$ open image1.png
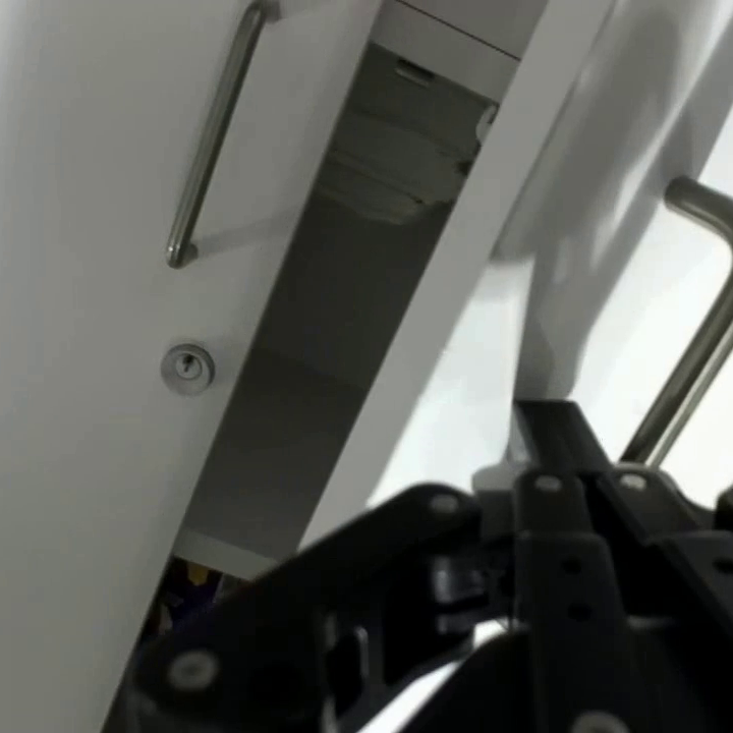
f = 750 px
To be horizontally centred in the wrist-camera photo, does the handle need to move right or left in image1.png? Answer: left
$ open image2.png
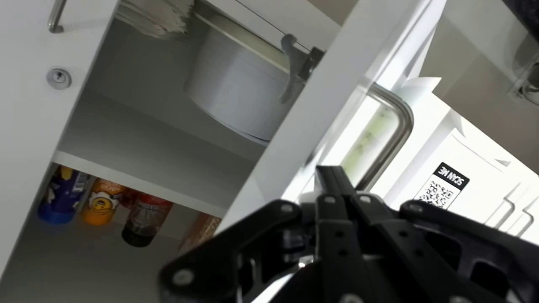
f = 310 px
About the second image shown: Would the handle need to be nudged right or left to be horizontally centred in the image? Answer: right
